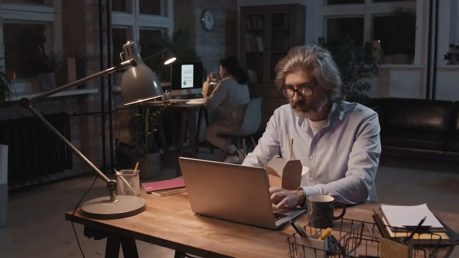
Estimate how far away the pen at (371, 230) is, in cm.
159.9
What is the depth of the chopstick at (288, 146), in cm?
206.1
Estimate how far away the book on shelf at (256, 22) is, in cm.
737.9
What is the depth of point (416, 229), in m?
1.388
